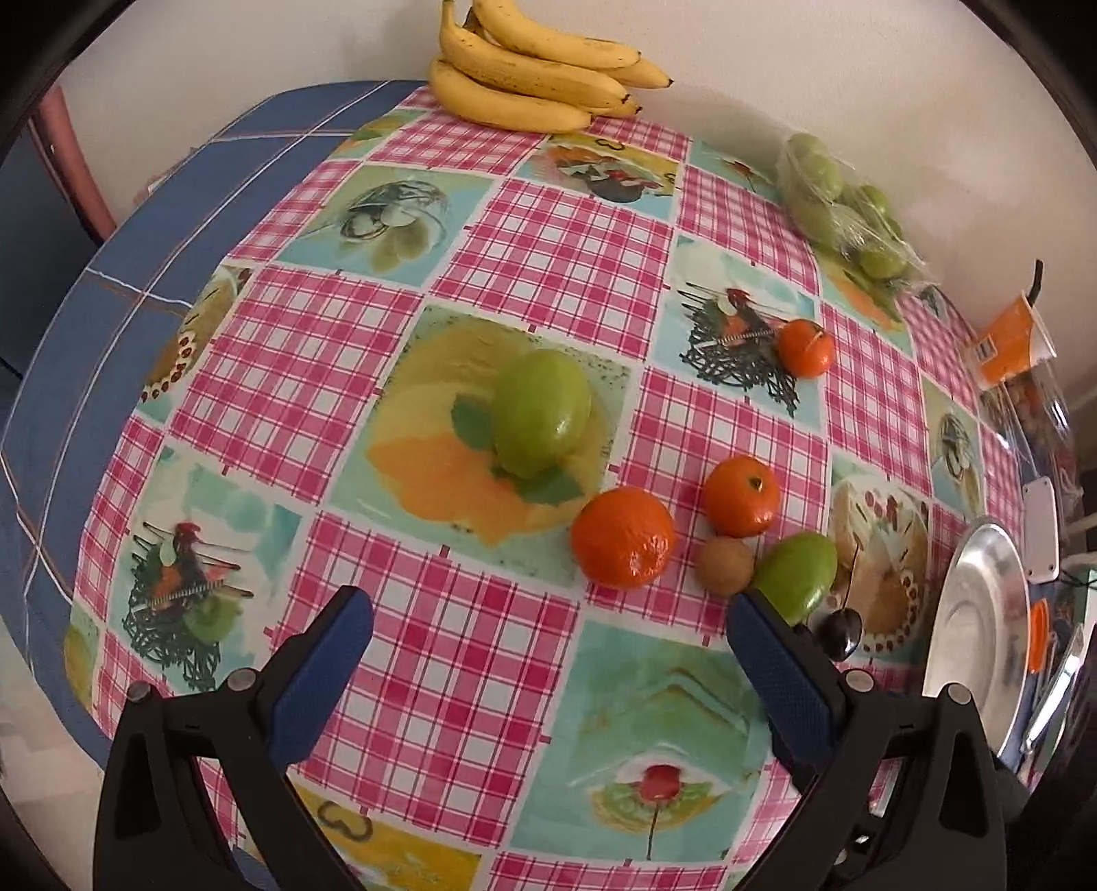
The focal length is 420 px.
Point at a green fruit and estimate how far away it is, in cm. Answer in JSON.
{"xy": [541, 413], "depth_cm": 16.1}
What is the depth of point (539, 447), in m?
0.16
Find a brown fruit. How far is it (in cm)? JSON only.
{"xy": [726, 564], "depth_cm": 16.1}
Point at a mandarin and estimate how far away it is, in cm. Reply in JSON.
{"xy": [623, 536], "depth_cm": 14.5}
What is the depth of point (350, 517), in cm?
16.7
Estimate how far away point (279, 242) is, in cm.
21.0
